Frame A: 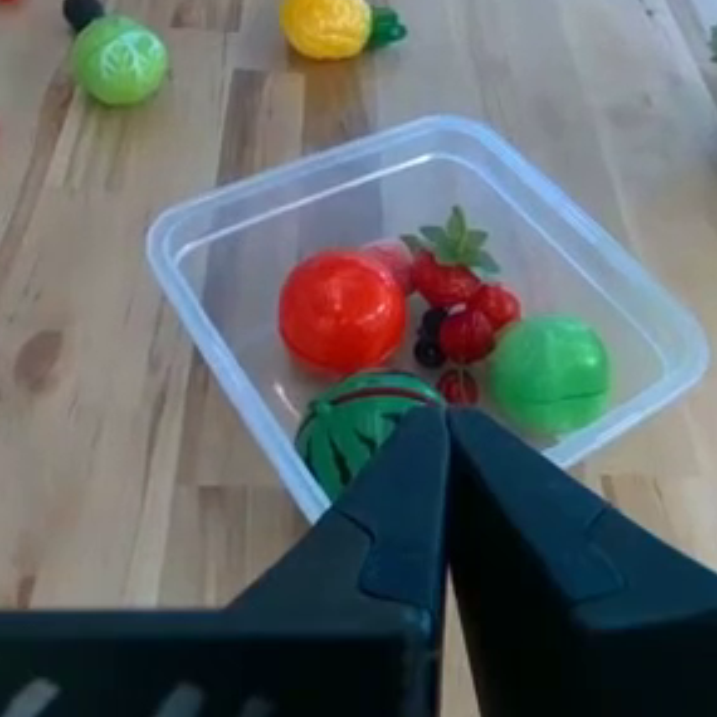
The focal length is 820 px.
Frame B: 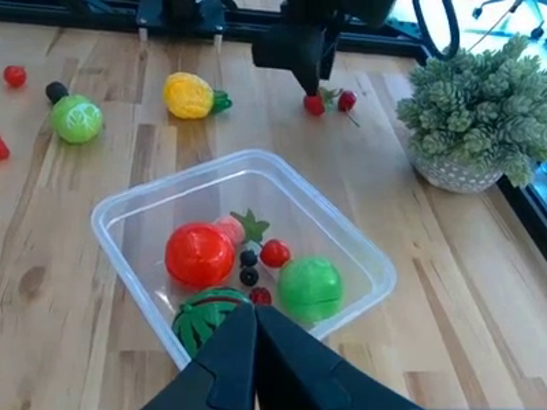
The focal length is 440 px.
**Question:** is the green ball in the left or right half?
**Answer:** left

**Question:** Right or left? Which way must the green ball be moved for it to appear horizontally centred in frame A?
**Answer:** left

